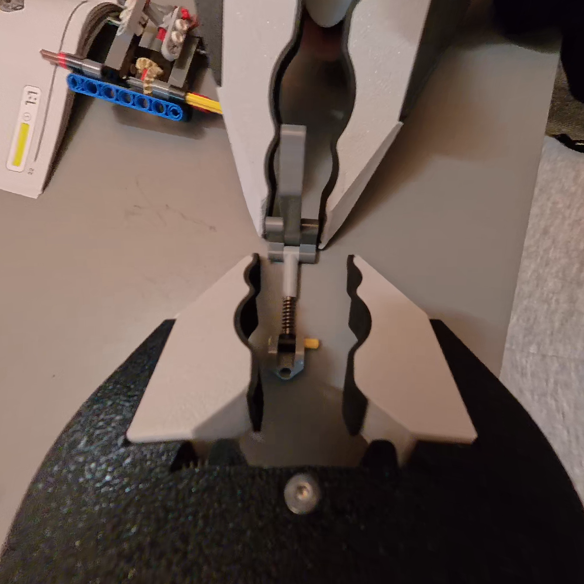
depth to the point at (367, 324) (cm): 9.5
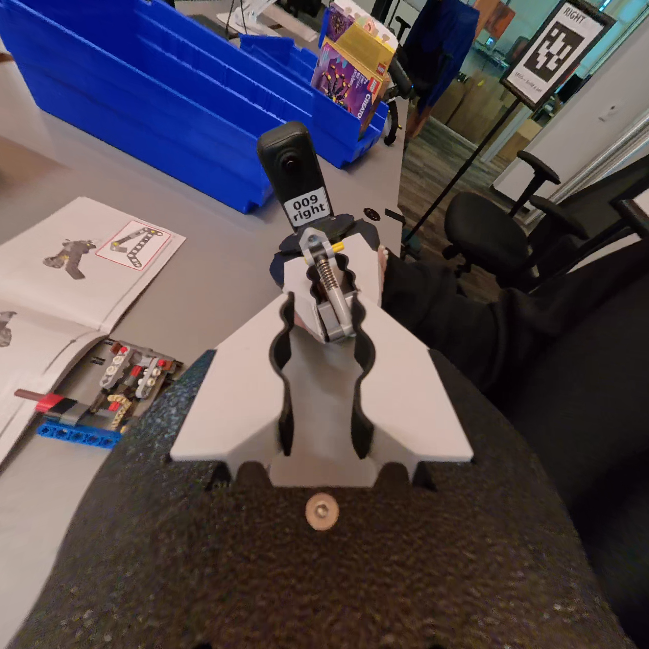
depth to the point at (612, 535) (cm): 18.5
